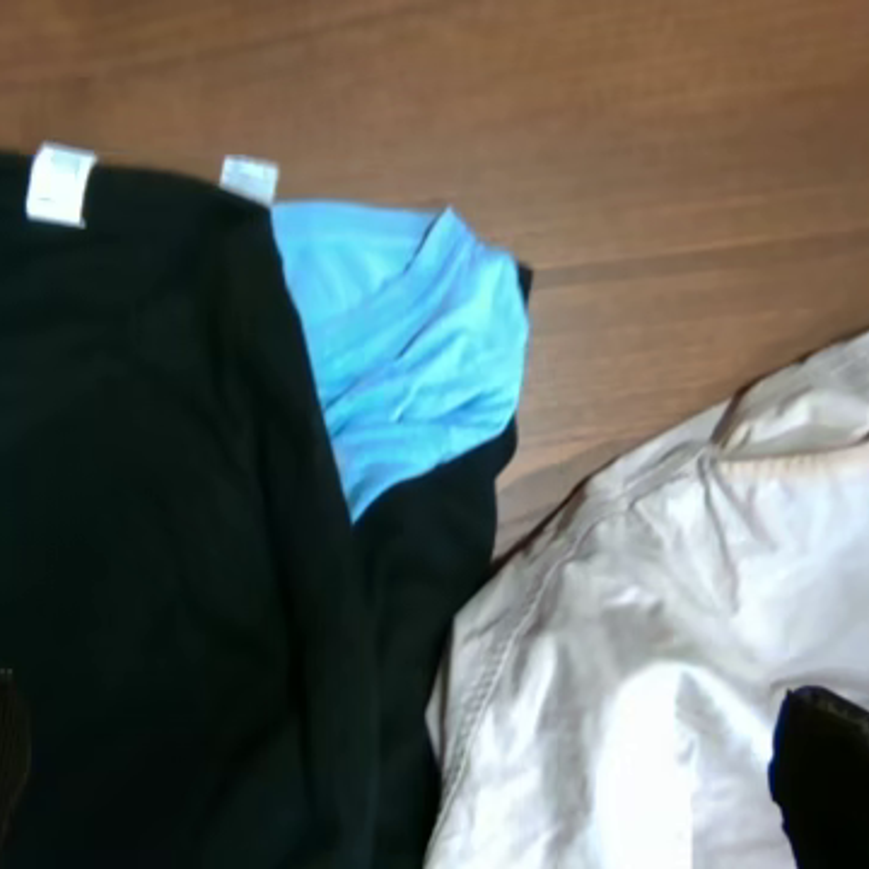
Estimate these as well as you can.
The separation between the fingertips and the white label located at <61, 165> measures 35.0 cm.
